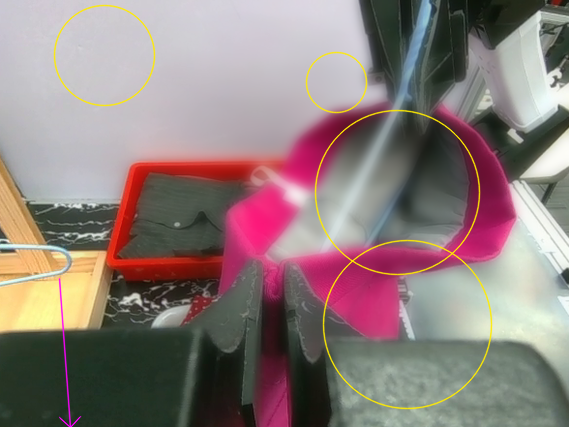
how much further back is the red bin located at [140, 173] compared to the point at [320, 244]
23.1 inches
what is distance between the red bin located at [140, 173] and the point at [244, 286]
32.0 inches
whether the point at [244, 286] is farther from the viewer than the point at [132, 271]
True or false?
false
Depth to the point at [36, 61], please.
27.1 inches
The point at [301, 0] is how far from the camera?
26.0 inches
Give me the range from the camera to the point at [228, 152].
34.2 inches
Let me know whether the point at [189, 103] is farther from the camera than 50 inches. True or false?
false
